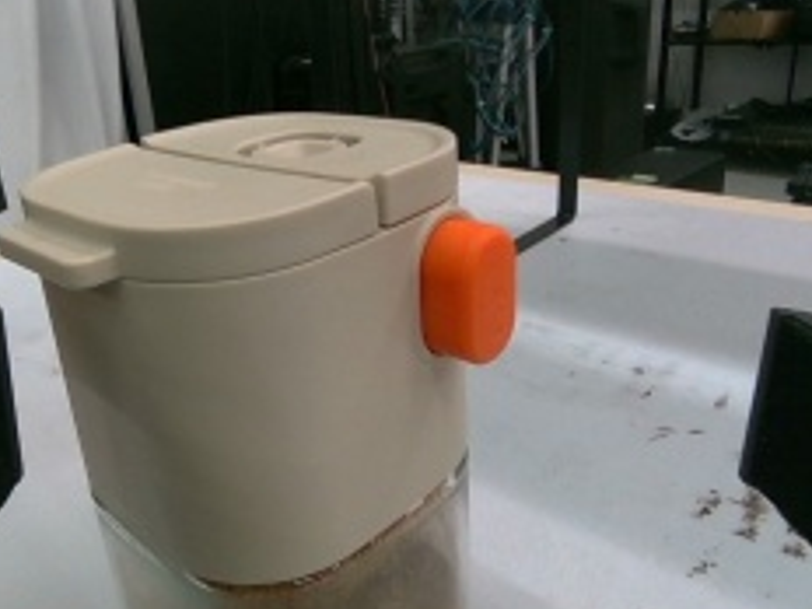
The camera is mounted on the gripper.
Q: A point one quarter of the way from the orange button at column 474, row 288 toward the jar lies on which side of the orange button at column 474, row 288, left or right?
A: left
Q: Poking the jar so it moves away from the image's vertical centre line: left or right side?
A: right
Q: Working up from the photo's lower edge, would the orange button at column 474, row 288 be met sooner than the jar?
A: no
